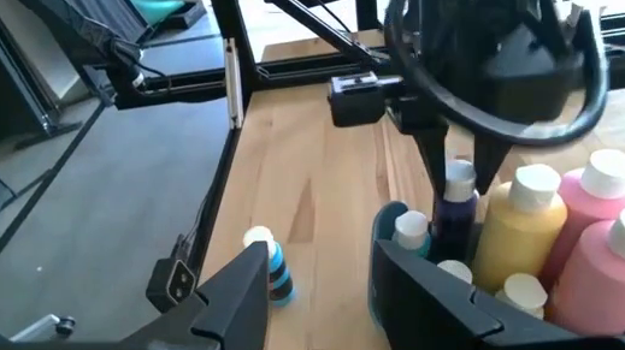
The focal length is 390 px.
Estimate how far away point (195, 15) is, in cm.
338.7
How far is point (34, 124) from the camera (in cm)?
252.8
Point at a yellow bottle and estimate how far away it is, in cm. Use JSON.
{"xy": [525, 219], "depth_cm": 26.5}
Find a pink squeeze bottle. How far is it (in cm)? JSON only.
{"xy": [600, 191], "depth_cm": 25.8}
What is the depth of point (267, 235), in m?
0.358
